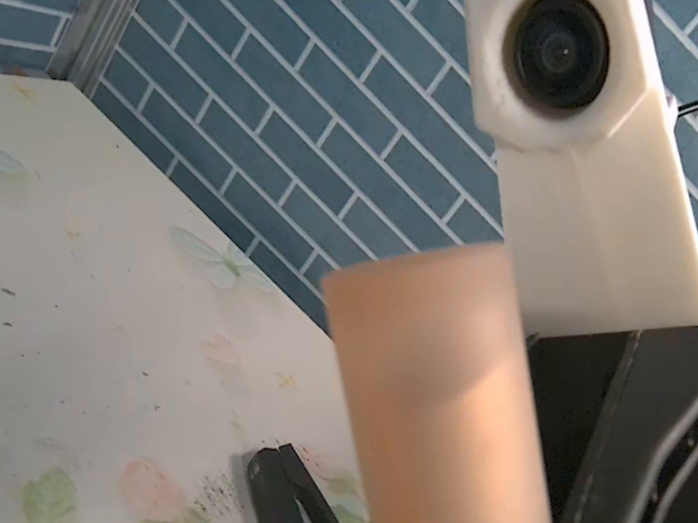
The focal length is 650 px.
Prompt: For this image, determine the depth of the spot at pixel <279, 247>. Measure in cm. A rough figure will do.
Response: ~80cm

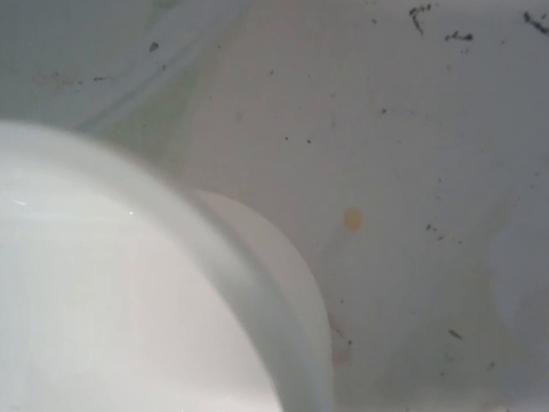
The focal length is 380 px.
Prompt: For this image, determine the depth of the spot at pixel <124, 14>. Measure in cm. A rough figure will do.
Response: ~13cm

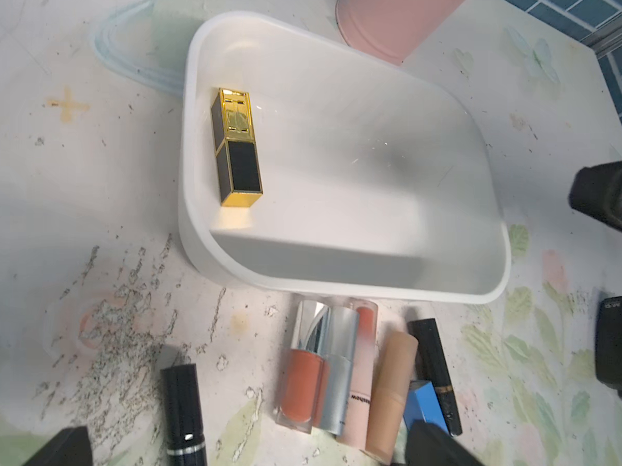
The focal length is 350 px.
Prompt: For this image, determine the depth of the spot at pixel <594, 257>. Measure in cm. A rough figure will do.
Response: ~51cm

